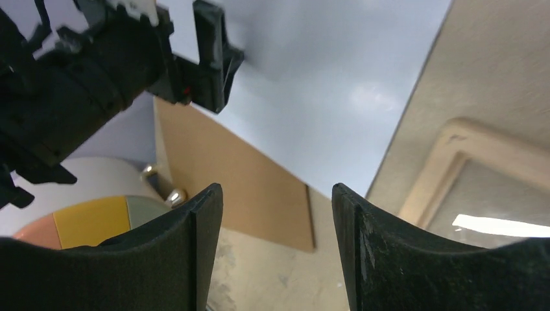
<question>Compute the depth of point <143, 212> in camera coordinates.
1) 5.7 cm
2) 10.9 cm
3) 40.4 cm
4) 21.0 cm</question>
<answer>3) 40.4 cm</answer>
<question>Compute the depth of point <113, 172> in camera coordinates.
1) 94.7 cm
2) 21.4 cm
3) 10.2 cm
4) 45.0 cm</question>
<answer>4) 45.0 cm</answer>
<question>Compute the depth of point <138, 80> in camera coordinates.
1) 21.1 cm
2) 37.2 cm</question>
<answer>1) 21.1 cm</answer>
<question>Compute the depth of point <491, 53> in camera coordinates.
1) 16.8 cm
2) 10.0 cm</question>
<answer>1) 16.8 cm</answer>
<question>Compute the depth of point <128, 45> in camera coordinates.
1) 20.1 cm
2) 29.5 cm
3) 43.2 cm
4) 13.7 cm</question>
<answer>1) 20.1 cm</answer>
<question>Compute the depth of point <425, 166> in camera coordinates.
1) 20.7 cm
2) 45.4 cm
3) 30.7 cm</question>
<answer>1) 20.7 cm</answer>
